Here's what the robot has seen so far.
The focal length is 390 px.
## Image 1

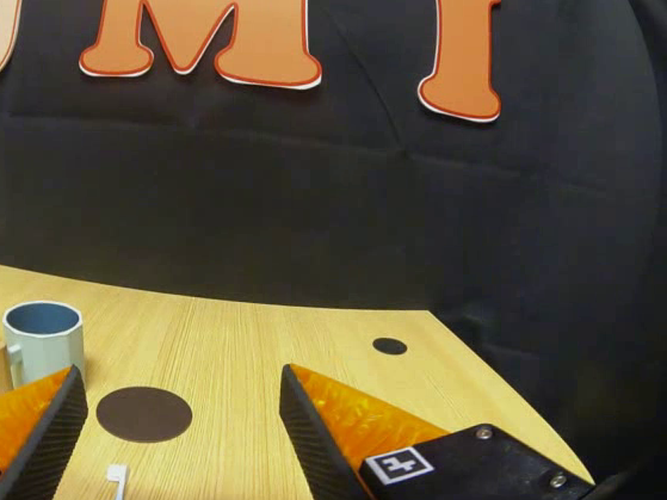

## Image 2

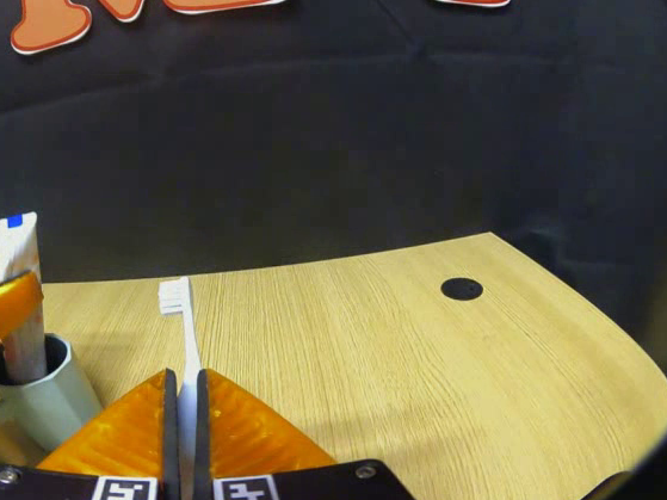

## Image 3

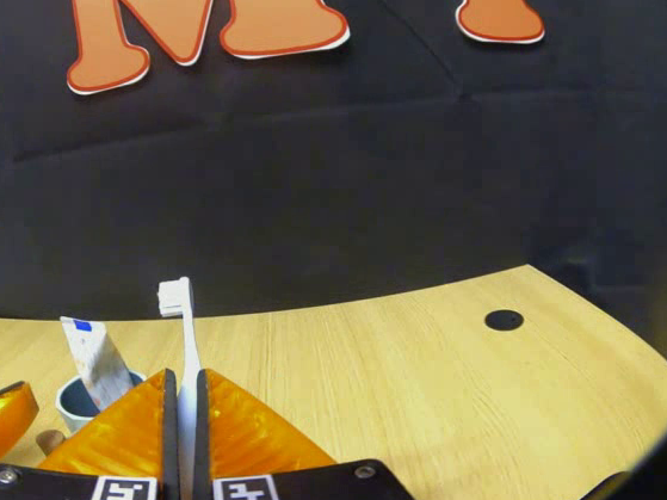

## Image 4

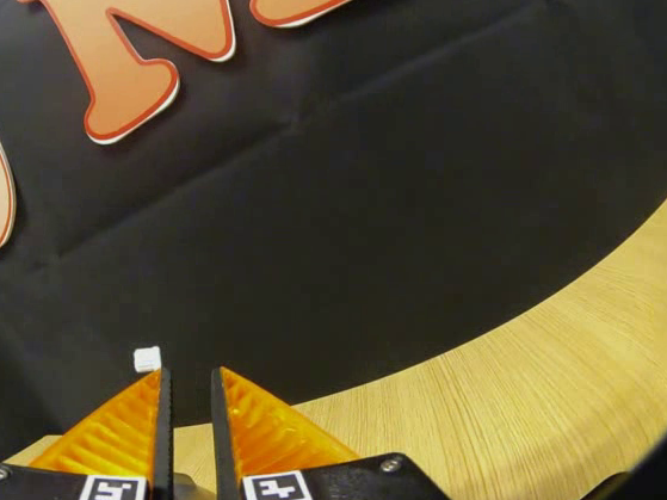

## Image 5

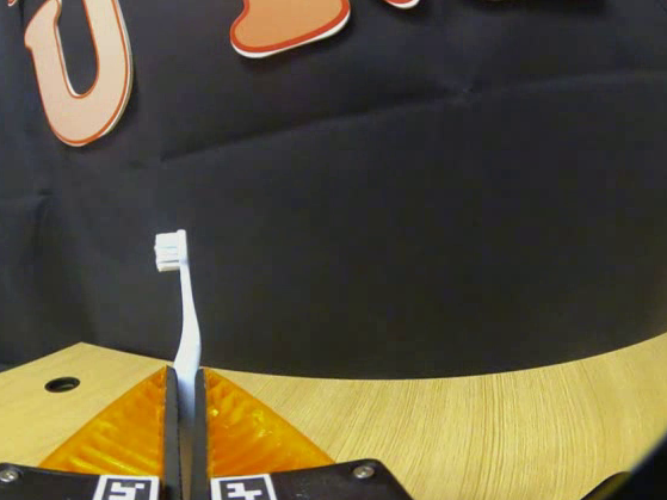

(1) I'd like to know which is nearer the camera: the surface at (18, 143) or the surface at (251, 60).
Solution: surface at (251, 60)
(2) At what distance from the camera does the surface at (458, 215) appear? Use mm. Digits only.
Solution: 309
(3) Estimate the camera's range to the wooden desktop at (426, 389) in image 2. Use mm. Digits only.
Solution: 297
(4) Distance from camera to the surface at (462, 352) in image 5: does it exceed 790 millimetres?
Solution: No.
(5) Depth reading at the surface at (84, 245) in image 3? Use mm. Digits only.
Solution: 432
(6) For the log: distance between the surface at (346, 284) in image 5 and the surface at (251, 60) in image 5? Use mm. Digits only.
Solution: 250
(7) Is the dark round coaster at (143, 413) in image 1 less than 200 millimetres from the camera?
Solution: No.
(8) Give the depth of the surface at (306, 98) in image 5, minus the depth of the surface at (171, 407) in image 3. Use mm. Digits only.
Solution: 199
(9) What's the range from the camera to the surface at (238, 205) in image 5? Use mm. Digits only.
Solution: 366
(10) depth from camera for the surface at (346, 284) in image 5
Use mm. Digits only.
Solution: 358
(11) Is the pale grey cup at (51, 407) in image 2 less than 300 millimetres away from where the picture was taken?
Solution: Yes.
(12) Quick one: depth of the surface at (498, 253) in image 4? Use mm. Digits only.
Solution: 316
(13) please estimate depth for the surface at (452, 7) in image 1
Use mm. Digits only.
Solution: 448
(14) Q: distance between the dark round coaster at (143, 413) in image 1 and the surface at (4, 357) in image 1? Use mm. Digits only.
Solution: 140
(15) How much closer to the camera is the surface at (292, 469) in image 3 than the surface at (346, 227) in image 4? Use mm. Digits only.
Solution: 225
